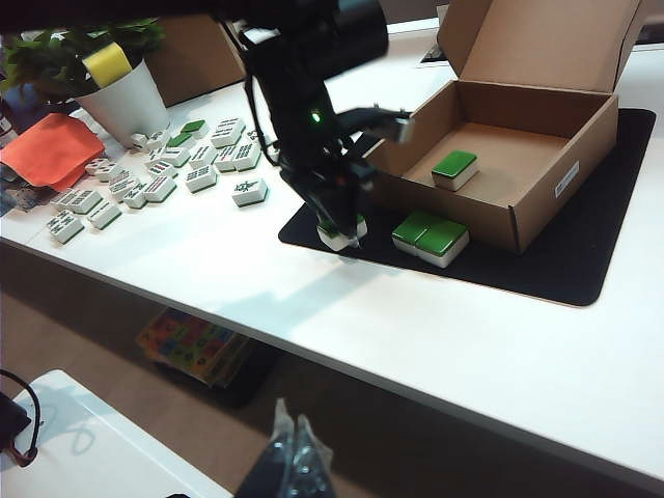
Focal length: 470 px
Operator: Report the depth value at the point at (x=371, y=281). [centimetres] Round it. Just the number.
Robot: 49
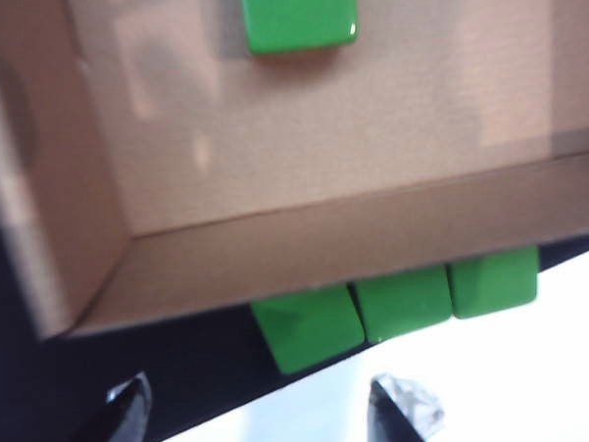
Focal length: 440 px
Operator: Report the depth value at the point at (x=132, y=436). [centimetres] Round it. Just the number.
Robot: 9
